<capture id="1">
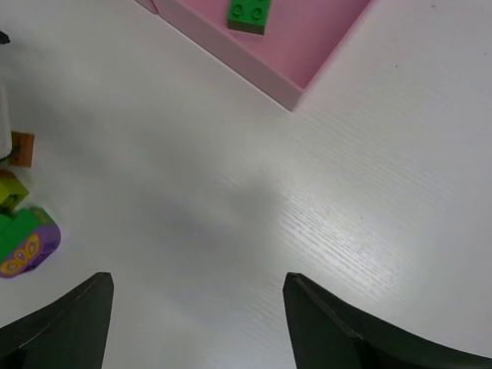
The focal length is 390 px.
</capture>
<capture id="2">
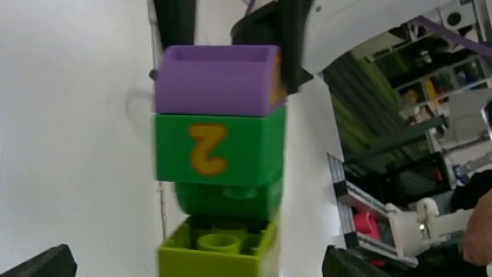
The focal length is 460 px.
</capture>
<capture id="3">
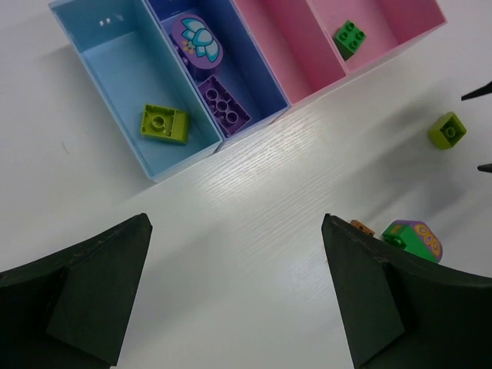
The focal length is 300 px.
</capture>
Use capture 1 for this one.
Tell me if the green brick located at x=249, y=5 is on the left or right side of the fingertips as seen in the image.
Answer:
Right.
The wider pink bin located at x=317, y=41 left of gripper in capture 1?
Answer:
No.
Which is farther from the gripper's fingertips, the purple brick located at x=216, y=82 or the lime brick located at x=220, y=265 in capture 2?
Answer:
The purple brick.
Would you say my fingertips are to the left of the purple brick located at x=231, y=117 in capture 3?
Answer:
No.
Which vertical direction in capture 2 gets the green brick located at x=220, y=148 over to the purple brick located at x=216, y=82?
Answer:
Up.
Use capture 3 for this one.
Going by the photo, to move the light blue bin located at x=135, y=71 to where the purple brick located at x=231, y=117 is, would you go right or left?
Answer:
Right.
